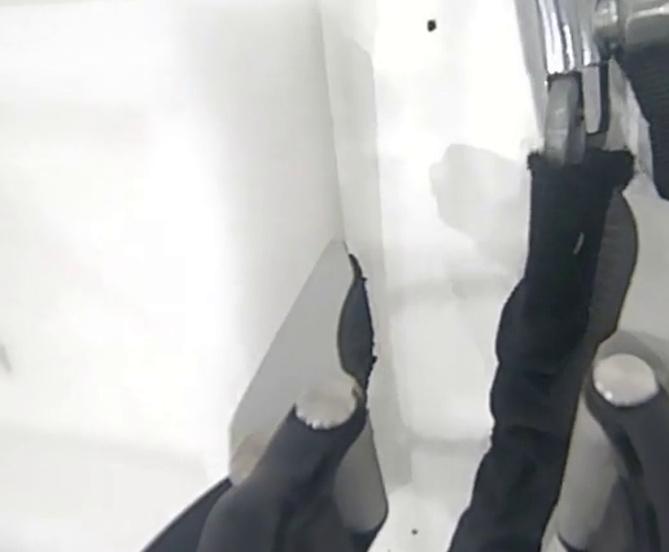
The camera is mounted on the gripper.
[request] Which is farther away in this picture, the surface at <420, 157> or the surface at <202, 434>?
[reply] Probably the surface at <202, 434>.
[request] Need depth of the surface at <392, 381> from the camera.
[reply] 18.8 centimeters.
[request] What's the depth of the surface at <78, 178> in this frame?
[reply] Maybe 18.3 centimeters.
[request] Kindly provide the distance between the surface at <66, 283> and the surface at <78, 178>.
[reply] Roughly 3.6 centimeters.
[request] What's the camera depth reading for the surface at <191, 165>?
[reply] I'd estimate 12.7 centimeters.
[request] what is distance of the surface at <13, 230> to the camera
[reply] The camera is 20.3 centimeters from the surface at <13, 230>.
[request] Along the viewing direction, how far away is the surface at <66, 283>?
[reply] I'd estimate 20.3 centimeters.
